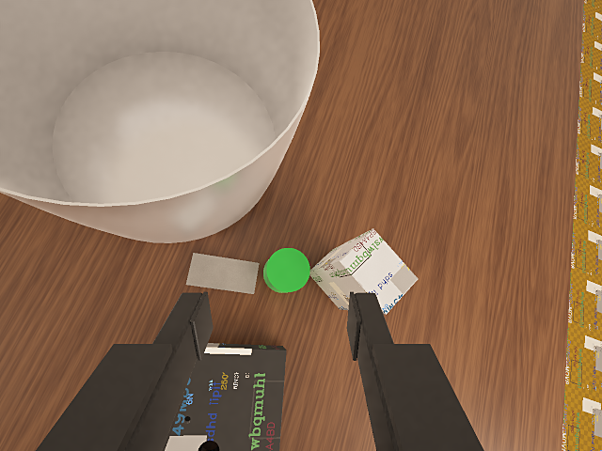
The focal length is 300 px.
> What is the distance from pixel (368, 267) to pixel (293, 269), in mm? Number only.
86
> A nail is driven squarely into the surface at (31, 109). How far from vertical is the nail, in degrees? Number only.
85
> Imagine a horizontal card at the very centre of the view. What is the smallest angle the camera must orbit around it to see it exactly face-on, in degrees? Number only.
18
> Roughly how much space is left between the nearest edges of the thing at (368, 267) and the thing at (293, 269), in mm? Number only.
6
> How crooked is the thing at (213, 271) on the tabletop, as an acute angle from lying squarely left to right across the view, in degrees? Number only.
8
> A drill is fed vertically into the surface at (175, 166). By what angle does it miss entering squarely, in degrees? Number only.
0
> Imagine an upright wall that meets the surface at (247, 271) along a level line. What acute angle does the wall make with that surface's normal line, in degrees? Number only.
0
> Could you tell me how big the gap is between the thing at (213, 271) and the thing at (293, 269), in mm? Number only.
6
